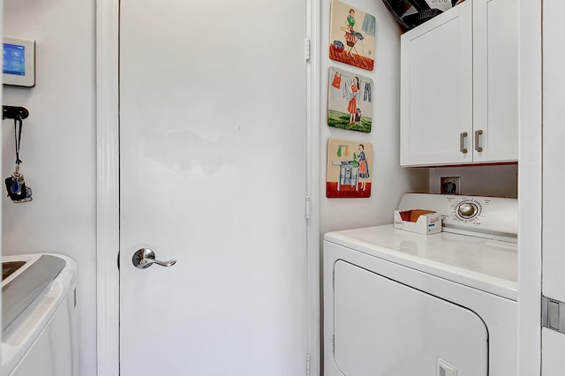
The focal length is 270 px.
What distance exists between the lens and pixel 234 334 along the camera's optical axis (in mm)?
1277

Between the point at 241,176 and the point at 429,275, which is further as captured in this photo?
the point at 241,176

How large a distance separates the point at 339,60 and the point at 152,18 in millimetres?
960

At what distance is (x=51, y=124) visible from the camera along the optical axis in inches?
38.9

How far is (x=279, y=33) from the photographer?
1.38 metres

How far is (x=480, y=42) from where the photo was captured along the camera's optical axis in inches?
50.2

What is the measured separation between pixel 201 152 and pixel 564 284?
47.2 inches

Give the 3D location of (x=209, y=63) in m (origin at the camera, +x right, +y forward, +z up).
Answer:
(-0.33, 1.22, 0.56)

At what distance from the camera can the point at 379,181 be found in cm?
170

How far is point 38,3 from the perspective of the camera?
966mm

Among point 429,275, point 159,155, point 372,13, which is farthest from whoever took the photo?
point 372,13

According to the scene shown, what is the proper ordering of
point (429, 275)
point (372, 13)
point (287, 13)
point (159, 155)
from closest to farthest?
1. point (429, 275)
2. point (159, 155)
3. point (287, 13)
4. point (372, 13)

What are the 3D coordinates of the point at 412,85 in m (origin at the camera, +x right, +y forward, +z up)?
(0.77, 1.60, 0.61)

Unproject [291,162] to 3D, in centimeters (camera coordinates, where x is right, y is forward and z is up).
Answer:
(5, 143, 13)

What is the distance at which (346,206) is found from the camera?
1.59m

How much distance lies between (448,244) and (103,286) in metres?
1.42

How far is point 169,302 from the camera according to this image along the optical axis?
3.78ft

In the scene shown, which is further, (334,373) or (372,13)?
(372,13)

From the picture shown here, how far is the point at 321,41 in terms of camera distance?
4.91 feet

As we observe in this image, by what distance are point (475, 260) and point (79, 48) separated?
1.64m

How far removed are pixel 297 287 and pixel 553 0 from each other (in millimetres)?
1361

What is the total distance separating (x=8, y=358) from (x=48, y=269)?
1.39 feet

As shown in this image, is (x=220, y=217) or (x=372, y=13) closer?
(x=220, y=217)
